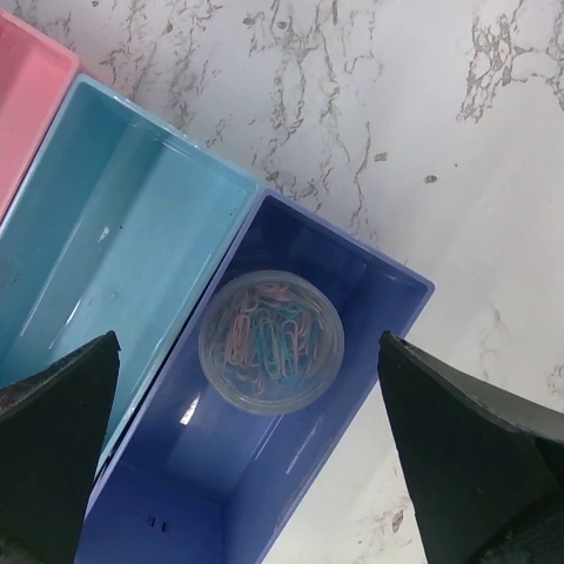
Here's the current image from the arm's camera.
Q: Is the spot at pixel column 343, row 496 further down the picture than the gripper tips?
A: Yes.
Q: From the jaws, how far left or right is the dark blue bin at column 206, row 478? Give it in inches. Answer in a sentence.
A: Laterally, the dark blue bin at column 206, row 478 lies away from the gripper tips by 0.9 inches left.
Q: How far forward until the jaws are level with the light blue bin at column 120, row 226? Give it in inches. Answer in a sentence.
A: In the pointing direction, the distance still to close between the jaws and the light blue bin at column 120, row 226 is 3.6 inches.
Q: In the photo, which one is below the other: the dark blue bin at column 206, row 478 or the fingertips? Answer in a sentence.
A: In the photo, the dark blue bin at column 206, row 478 is below the fingertips.
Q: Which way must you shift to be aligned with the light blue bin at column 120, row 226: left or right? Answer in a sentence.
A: Aligning the TCP with the light blue bin at column 120, row 226 requires a shift to the left.
